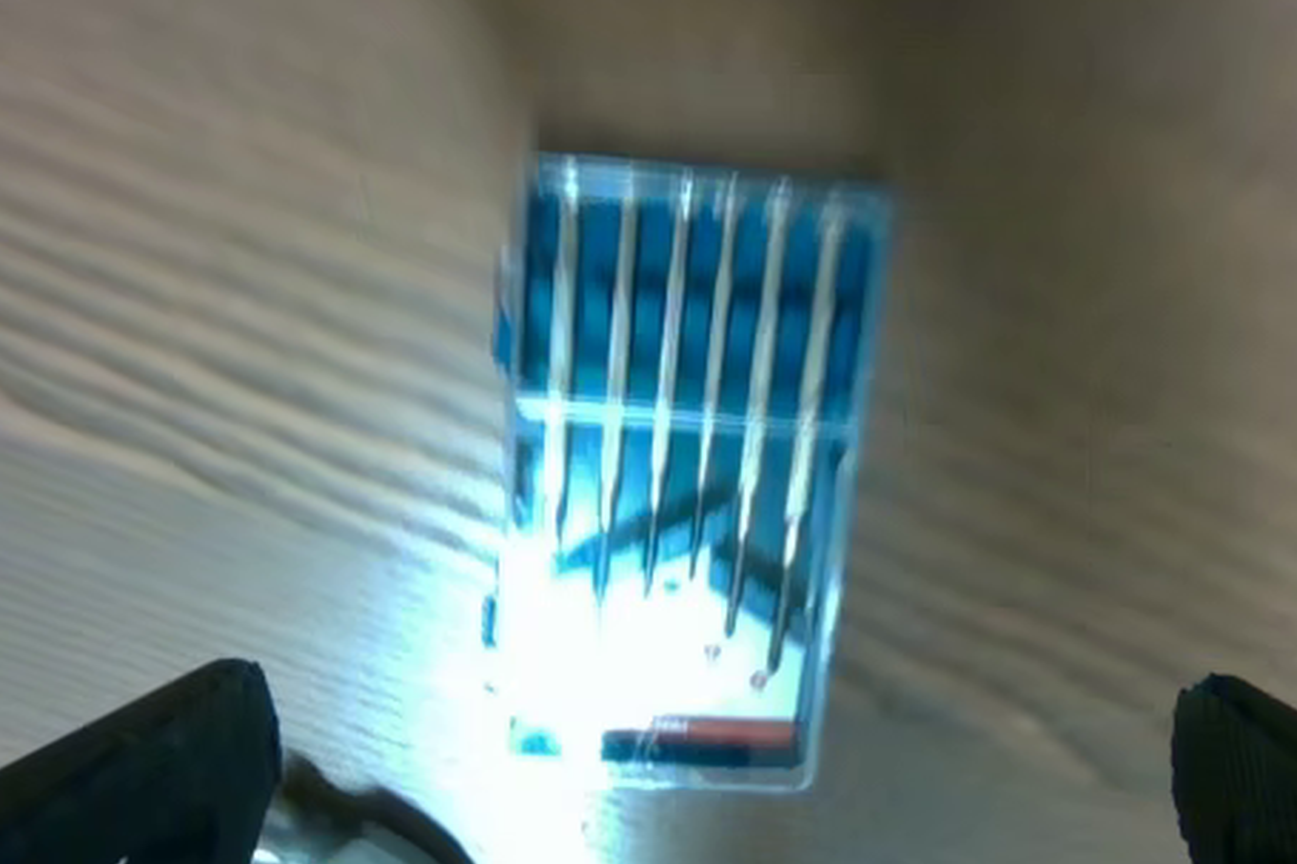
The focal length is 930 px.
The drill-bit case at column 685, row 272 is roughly 7.2 cm across.
